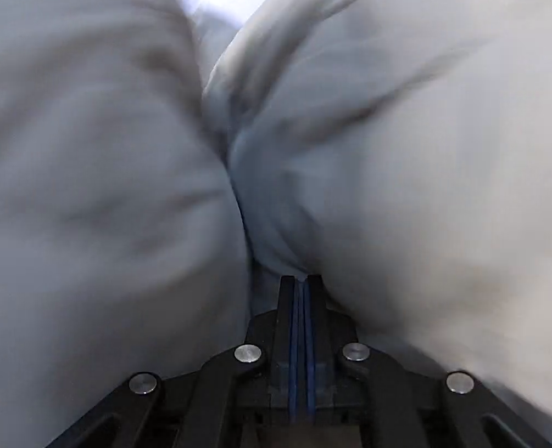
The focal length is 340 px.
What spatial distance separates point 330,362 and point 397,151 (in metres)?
0.058

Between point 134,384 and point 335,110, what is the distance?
0.096 meters

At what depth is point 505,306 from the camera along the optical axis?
0.222 ft

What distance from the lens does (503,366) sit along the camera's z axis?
68 mm

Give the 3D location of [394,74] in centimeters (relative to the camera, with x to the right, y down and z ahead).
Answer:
(3.3, -4.2, 8.4)

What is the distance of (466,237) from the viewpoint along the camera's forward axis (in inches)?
2.85

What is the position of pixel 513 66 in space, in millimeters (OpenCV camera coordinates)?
(59, -39, 62)

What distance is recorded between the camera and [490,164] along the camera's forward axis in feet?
0.222

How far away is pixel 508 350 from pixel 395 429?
40 millimetres

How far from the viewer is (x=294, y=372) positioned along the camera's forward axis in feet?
0.256

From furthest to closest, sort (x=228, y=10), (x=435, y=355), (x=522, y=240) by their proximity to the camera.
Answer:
(x=228, y=10) → (x=435, y=355) → (x=522, y=240)

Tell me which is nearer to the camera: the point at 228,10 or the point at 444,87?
the point at 444,87

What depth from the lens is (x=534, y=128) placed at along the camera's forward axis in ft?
0.195

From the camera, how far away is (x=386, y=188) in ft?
0.284

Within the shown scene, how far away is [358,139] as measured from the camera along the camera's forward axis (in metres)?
0.094

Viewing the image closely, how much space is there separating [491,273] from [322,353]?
0.047m

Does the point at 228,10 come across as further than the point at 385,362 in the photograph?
Yes

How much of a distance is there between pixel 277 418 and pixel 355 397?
0.018m

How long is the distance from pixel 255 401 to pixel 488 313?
6.1 centimetres

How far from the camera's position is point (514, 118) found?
0.206ft

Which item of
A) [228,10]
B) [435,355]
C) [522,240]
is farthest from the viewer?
[228,10]

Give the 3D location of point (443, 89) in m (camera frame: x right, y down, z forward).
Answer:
(0.044, -0.035, 0.076)

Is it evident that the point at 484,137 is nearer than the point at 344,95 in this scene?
Yes
